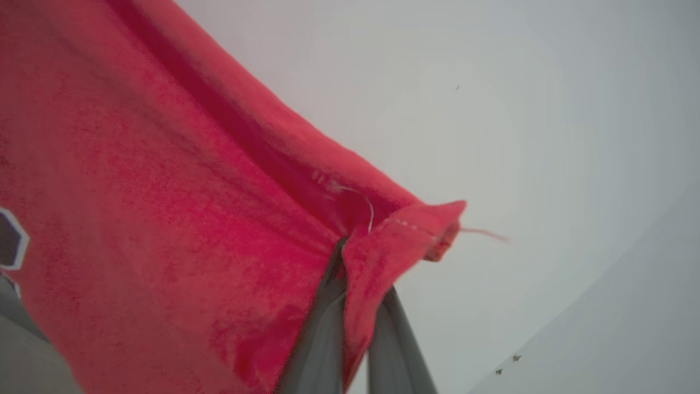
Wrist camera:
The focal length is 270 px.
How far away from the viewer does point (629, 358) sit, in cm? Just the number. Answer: 36.0
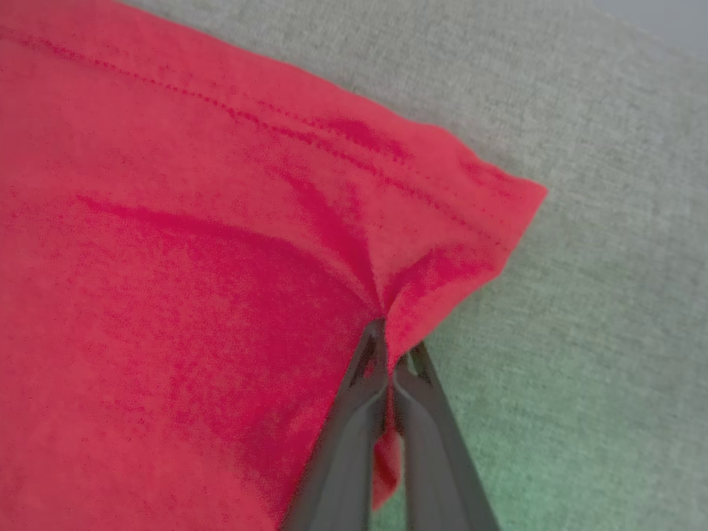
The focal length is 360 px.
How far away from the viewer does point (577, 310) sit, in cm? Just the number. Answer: 9.8
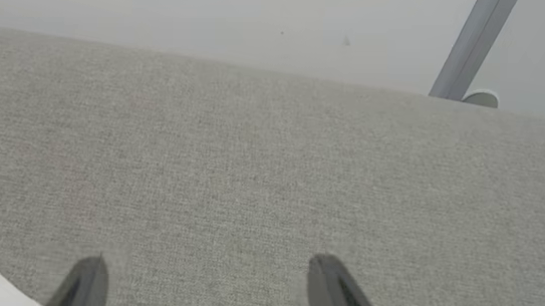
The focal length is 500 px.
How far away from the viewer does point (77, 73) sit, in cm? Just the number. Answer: 28.7
